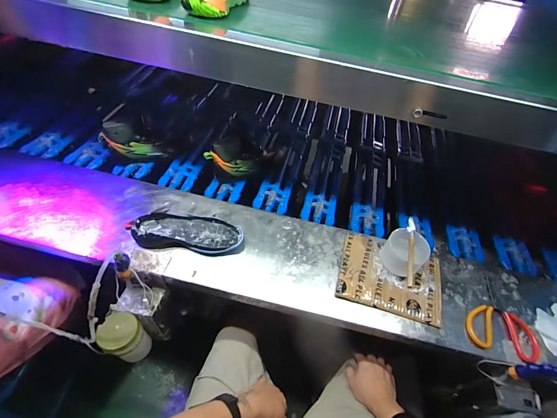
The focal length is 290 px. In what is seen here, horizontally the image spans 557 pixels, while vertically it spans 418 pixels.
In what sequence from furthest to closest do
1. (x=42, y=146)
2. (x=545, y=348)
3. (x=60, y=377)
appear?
(x=60, y=377) > (x=42, y=146) > (x=545, y=348)

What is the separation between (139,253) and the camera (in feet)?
2.189

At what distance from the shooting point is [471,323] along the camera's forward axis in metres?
0.619

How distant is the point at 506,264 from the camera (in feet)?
2.620

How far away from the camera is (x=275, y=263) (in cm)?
68.7

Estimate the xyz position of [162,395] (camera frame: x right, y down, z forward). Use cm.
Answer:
(-45.4, 73.9, 117.0)

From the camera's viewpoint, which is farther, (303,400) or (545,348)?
(303,400)

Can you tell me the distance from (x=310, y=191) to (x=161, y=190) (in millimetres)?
427

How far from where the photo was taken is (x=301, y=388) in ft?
4.093

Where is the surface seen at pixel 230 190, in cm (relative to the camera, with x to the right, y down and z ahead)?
(-14.2, -5.6, 87.3)

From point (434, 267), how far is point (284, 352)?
852mm

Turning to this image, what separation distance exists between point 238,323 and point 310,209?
0.747m

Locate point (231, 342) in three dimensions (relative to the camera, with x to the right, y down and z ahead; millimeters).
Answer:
(-110, 316, 692)

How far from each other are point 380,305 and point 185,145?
0.747 meters

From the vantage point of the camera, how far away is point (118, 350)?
1.912 ft

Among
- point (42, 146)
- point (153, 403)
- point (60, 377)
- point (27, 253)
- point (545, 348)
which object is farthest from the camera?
point (153, 403)

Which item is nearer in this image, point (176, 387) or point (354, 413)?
point (354, 413)

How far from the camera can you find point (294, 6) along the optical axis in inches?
33.28

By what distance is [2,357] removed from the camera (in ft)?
2.297

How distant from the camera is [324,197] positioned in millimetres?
887

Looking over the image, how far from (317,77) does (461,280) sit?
0.891 m

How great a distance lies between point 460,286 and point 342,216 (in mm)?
529

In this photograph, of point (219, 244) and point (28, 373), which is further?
point (28, 373)
